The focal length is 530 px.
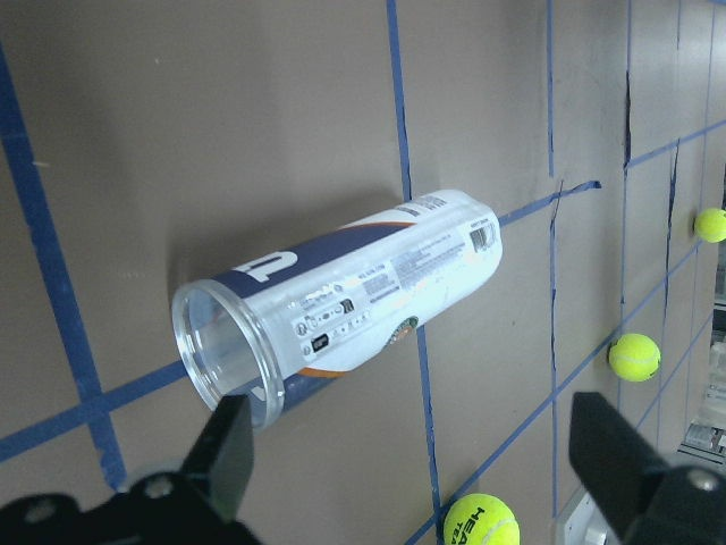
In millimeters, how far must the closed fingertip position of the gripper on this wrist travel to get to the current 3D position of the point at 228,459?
59

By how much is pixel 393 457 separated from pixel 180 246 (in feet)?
0.807

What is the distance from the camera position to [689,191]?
1025 mm

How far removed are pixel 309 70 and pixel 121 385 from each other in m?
0.200

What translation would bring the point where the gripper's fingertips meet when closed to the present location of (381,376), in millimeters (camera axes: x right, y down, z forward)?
(-5, 40, 235)

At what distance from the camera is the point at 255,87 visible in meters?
0.287

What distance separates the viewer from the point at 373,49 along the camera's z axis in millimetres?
349

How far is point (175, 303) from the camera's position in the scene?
26.2 cm

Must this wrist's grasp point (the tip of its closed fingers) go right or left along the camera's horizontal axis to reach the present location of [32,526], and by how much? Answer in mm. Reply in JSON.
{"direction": "left", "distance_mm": 68}

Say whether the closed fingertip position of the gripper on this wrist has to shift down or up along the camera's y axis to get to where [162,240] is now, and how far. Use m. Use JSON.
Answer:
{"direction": "up", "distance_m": 0.053}

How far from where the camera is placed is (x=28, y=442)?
22.4cm

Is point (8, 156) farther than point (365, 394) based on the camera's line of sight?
No

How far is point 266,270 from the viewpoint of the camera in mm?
247

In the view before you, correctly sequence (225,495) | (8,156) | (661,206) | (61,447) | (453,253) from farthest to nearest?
(661,206) → (453,253) → (61,447) → (8,156) → (225,495)

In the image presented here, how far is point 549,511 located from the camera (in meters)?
0.683

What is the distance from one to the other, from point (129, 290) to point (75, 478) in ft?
0.290

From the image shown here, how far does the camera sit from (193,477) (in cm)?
10.7

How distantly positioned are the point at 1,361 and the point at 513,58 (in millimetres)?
449

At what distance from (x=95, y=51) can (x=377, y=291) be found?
0.165 meters

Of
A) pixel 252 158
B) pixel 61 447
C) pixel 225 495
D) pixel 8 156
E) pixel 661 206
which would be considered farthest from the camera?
pixel 661 206

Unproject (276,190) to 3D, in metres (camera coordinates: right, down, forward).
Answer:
(-0.055, -0.046, 0.304)

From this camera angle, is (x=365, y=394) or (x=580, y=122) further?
(x=580, y=122)

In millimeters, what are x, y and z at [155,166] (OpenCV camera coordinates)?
(-103, -49, 251)

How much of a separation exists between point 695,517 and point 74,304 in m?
0.235

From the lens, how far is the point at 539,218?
22.02 inches

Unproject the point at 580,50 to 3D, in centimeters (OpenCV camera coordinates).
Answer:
(23.0, -24.3, 58.6)

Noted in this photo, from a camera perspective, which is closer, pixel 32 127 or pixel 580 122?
pixel 32 127
